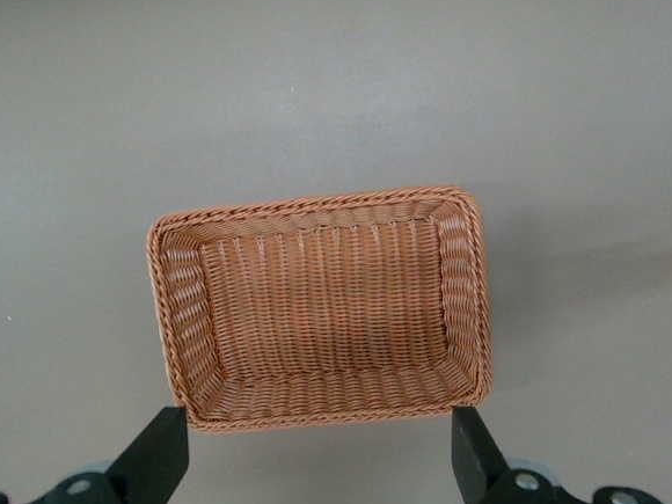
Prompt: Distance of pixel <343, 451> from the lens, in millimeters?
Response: approx. 546 mm

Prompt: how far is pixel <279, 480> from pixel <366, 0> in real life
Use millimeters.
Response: approx. 569 mm

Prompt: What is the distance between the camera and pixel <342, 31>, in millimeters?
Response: approx. 487 mm

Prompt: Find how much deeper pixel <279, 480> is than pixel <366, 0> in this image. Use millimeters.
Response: approx. 74 mm

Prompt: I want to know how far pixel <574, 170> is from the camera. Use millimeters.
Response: approx. 494 mm

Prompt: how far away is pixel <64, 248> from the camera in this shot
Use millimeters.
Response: approx. 535 mm

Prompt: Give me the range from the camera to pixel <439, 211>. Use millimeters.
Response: approx. 478 mm

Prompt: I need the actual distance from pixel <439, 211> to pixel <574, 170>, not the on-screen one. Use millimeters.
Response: approx. 165 mm

